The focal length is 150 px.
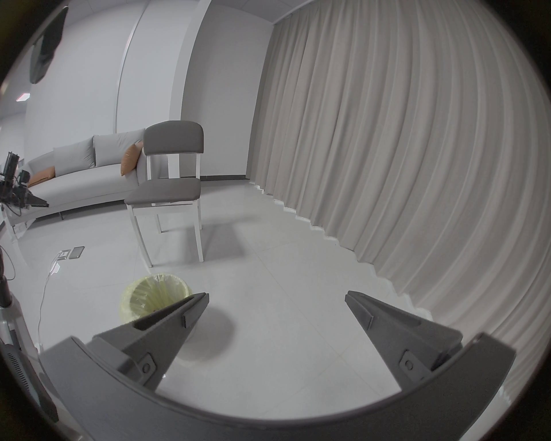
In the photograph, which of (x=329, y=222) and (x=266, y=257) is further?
(x=329, y=222)

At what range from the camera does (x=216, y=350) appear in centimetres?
45.7

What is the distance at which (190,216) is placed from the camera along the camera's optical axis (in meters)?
1.28

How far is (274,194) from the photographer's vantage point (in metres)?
1.94

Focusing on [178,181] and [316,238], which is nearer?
[178,181]

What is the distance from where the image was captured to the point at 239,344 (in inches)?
19.67

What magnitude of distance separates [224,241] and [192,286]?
1.405 ft

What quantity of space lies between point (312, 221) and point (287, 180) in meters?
0.61

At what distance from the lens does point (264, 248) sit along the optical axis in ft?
3.56

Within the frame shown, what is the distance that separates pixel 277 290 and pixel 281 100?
2.04 meters

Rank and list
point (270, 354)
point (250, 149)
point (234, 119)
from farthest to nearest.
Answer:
point (250, 149), point (234, 119), point (270, 354)

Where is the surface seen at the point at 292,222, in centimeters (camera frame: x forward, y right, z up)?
(151.0, 17.6, -2.5)

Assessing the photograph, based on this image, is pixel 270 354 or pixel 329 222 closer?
pixel 270 354

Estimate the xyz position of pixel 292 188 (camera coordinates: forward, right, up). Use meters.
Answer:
(1.665, 0.197, 0.363)

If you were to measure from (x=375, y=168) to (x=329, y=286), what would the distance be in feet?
2.83

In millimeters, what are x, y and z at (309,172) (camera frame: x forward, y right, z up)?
(1400, 344, 467)

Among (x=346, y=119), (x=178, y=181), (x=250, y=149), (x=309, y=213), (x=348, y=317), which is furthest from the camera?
(x=250, y=149)

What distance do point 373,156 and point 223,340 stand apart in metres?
1.40

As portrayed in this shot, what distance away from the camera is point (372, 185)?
93.5 cm

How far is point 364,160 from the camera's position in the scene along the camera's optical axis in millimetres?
990

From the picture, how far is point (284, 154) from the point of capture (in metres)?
1.68

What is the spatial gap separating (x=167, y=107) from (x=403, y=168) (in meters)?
2.06

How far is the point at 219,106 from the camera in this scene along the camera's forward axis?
179.6 centimetres
